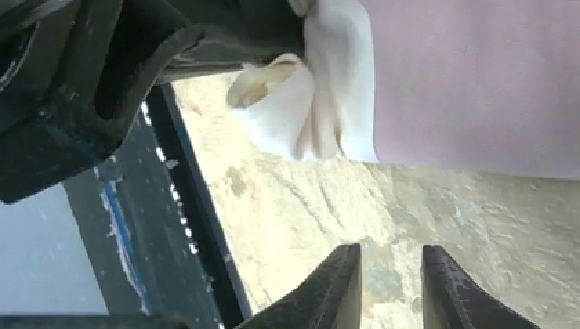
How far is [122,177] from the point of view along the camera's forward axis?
32.8 cm

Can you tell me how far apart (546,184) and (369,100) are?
58 millimetres

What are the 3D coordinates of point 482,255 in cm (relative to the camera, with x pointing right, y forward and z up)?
(5.8, 17.6, -2.7)

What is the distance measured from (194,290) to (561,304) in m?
0.192

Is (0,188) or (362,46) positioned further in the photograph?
(362,46)

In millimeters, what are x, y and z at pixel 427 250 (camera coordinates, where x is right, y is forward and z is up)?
(31, 133, -19)

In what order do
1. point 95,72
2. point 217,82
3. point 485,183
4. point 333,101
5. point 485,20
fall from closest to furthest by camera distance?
point 95,72, point 485,20, point 485,183, point 333,101, point 217,82

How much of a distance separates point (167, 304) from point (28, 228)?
164 mm

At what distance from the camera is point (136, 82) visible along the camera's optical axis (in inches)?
3.58

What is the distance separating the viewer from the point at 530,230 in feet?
0.526

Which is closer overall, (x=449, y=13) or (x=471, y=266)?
(x=449, y=13)

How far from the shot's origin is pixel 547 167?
14.8 cm

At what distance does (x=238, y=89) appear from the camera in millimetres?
185

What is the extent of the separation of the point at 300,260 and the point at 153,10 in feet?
0.513

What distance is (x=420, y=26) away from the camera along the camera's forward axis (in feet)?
0.530

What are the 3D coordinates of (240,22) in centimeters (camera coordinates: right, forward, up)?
(-1.2, 15.3, 3.6)

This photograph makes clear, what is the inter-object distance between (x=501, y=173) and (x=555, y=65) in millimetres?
37

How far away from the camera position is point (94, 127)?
81 millimetres

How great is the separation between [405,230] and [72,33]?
0.138 m

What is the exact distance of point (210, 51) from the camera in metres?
0.137

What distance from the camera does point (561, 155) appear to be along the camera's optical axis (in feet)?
0.471

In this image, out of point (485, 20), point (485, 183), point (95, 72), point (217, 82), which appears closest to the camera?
point (95, 72)
